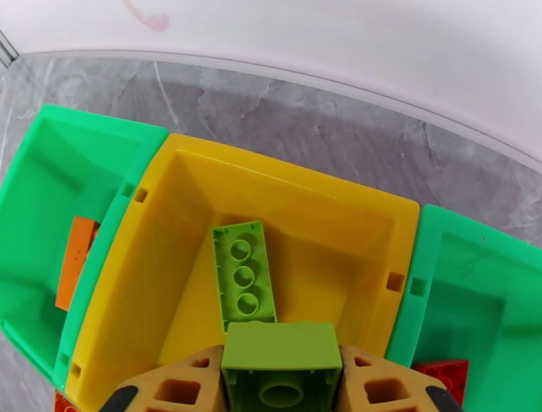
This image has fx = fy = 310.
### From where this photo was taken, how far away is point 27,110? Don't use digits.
Twenty-eight centimetres

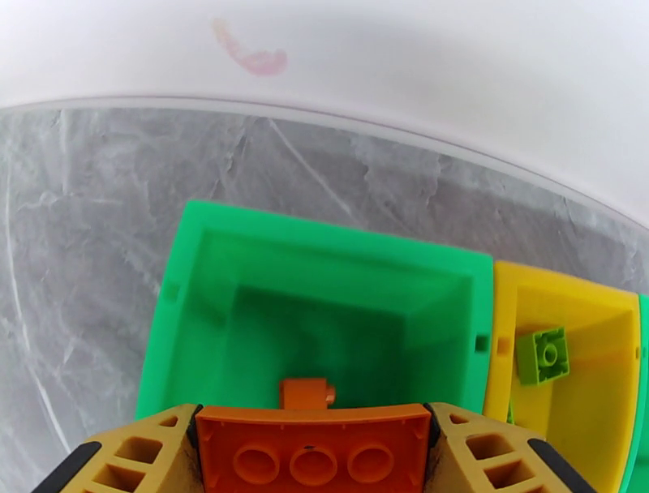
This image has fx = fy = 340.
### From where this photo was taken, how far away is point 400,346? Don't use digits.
Eighteen centimetres

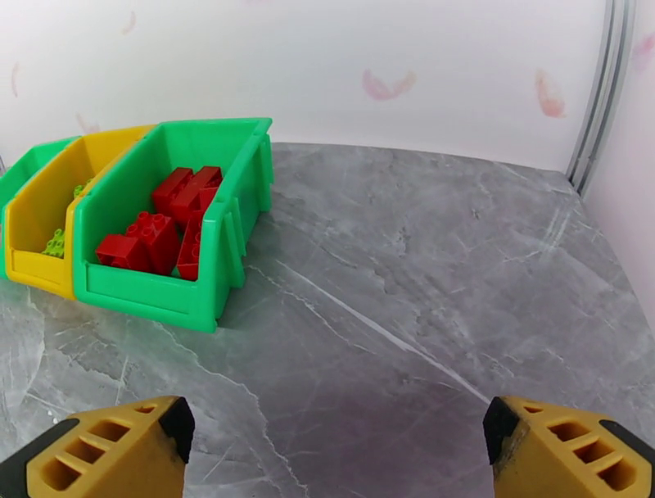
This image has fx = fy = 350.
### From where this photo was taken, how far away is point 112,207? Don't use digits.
Twenty-two centimetres

